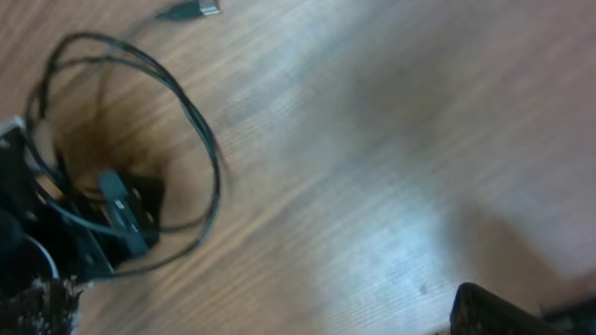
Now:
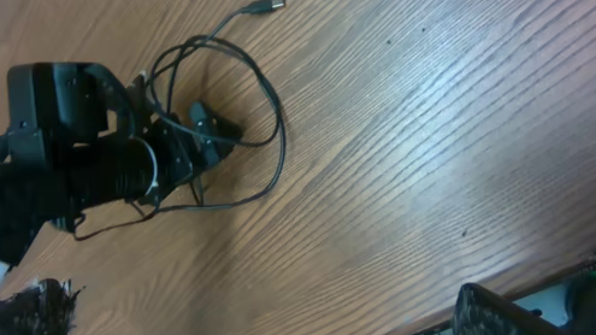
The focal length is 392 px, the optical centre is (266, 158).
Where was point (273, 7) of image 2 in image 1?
[203, 13]
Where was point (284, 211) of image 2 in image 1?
[219, 263]
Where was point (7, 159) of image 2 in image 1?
moved
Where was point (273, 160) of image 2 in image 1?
[204, 206]
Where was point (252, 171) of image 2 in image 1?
[175, 217]
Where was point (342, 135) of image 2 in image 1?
[294, 183]
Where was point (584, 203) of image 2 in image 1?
[538, 263]
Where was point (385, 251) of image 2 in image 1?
[339, 305]
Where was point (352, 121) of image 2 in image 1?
[307, 167]
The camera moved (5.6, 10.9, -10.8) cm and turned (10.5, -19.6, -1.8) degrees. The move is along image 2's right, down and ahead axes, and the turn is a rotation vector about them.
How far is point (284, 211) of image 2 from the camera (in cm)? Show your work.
Match in image 1: (219, 263)
Lens distortion: small
With the camera's turn undone = (219, 263) rotated by (-10.5, 19.6, 1.8) degrees = (352, 349)
Disparity in y = 349 - 211 = 138 px
Pixels from centre = 349 - 158 = 191 px
Depth = (focal length * move down - pixels from centre * move ahead) / disparity = (392 * 10.9 - 191 * (-10.8)) / 138 = (4272.8 - (-2062.8)) / 138 = 6335.6 / 138 = 45.9 cm
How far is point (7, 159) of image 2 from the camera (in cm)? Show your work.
Match in image 1: it moved, so can't triangulate
Depth ~ 30.6 cm
